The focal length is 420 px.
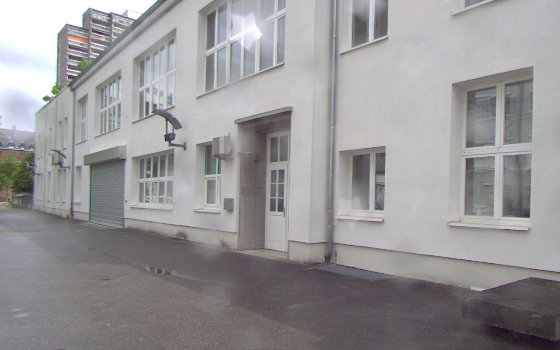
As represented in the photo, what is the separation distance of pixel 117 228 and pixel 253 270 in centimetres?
814

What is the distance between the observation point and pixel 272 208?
12.0 metres

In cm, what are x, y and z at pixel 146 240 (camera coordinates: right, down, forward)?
(-417, 198, 1338)

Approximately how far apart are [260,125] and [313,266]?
14.0ft

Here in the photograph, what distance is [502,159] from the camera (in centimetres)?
708

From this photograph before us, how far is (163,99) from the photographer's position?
17091 millimetres

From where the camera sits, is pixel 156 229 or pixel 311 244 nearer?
pixel 311 244

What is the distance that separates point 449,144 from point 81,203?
2421cm

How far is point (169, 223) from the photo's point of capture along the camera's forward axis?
15.7m

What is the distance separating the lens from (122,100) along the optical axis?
2048 cm

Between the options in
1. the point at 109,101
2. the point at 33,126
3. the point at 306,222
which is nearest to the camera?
the point at 306,222

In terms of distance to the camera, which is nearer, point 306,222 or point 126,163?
point 306,222

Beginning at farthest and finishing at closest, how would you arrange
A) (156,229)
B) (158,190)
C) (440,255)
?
(158,190), (156,229), (440,255)

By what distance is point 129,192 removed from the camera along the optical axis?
19.4 m

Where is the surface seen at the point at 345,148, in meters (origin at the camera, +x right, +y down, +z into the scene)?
(1.52, -0.59, 9.77)

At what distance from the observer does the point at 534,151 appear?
624 centimetres

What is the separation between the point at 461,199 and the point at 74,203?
26139mm

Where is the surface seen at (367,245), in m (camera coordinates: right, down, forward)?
(1.84, 1.44, 8.79)

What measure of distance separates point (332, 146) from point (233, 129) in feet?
11.8

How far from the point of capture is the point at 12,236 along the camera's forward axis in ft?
46.2

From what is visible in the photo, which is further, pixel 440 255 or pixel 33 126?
pixel 33 126

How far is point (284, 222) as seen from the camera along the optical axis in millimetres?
11536

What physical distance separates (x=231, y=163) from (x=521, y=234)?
785 cm
